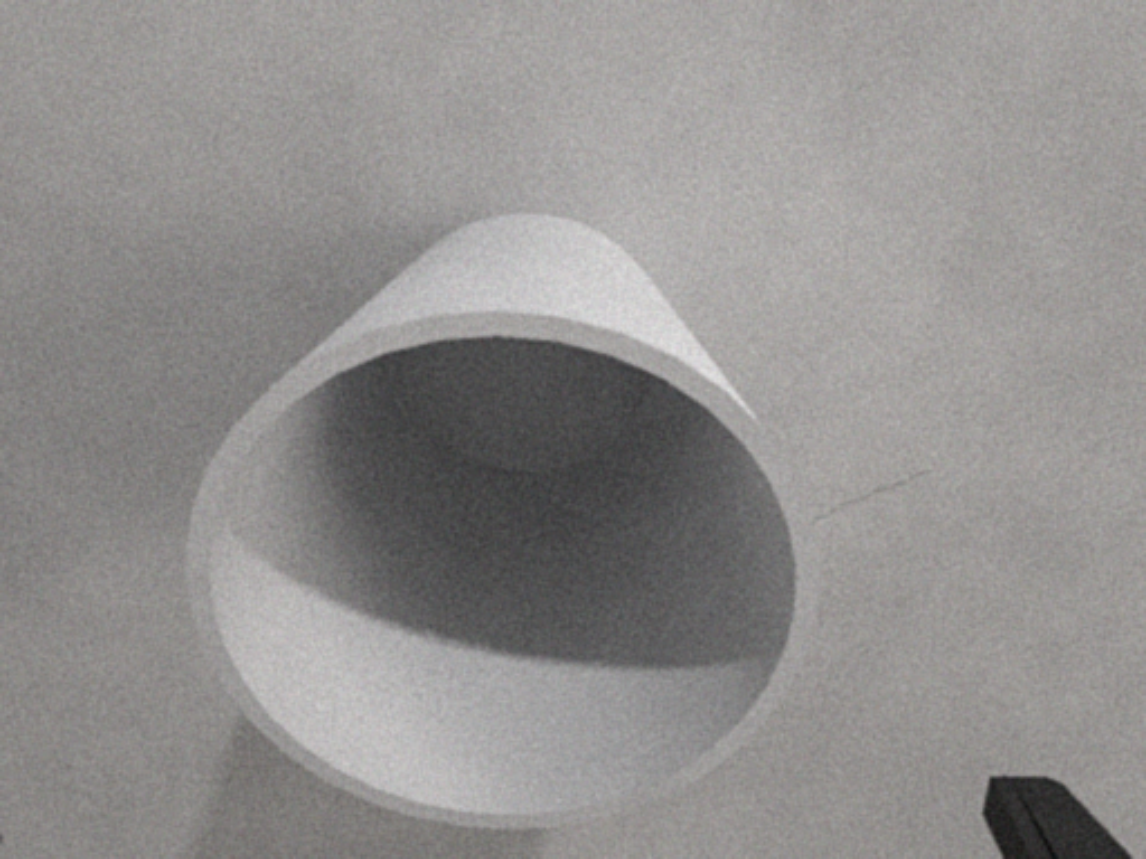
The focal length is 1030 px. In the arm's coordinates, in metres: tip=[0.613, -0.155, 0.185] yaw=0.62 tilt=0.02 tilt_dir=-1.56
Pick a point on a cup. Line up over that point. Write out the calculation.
Cup: at (504, 542)
Spot straight below the gripper: (527, 389)
Offset right in the image ≈ -0.004 m
Offset up in the image ≈ -0.022 m
Image right, in the arm's axes = (cos(yaw), sin(yaw)) = (cos(0.62), sin(0.62)) = (0.814, 0.581)
Image up, in the arm's axes = (-sin(yaw), cos(yaw)) = (-0.581, 0.814)
Move = offset right × image right + offset up × image up = -0.004 × (0.814, 0.581) + (-0.022) × (-0.581, 0.814) = (0.010, -0.020) m
Goal = tip + move = (0.613, -0.155) + (0.010, -0.020) = (0.623, -0.175) m
Length of the move = √(0.010² + (-0.020)²) = 0.022 m
Lined up before the move (within 0.02 m)? 0.022 ≥ 0.02, so no
